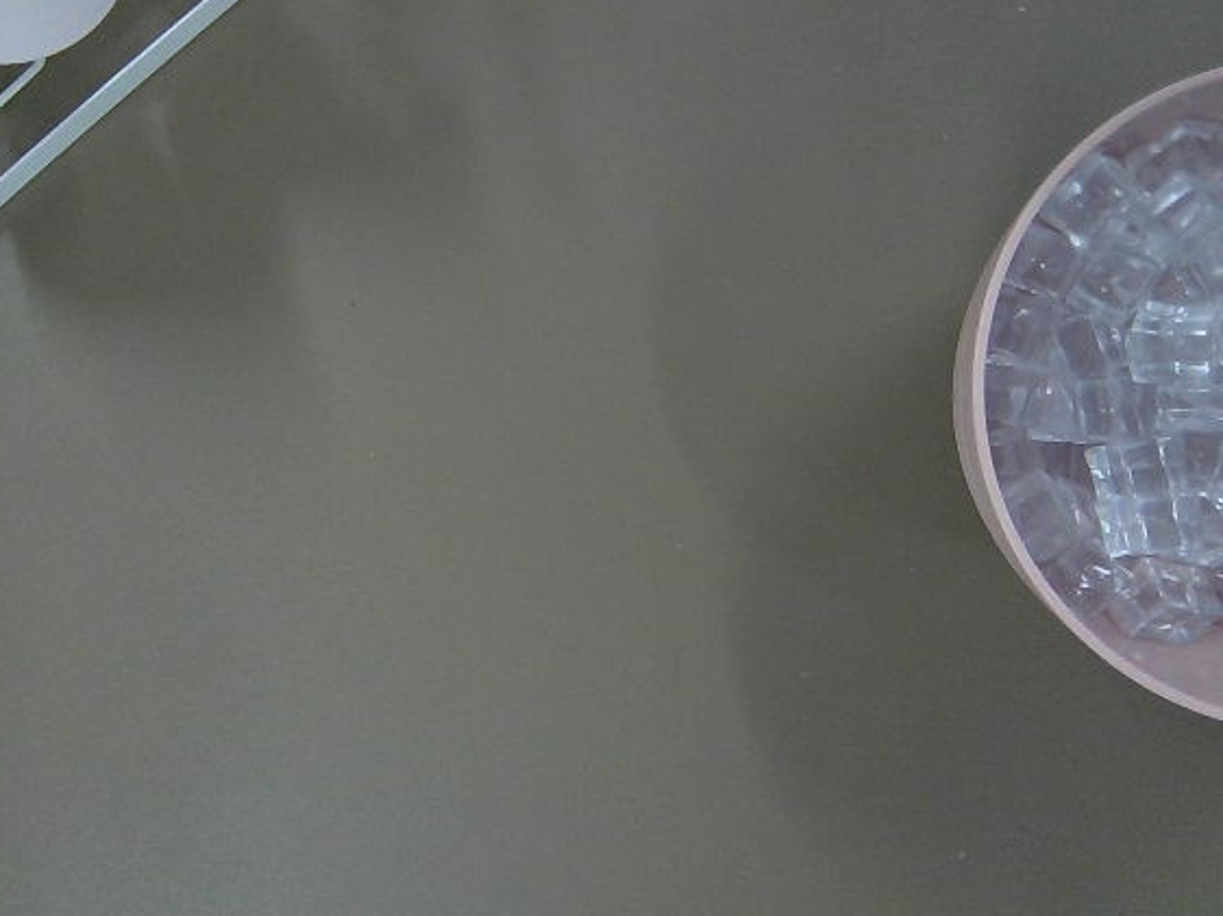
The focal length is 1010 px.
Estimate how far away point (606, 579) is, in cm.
40.2
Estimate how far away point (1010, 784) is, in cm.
39.1
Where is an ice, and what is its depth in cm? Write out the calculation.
Location: (1167, 601)
Edges: (1160, 640), (1173, 561)
Size in pixels = sqrt((1173 - 1160)^2 + (640 - 561)^2) = 80 px
Physical size ≈ 2.8 cm
Distance from the camera = focal length * physical size / size in pixels = 1010 * 2.8 / 80 = 35.4 cm
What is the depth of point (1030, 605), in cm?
39.3
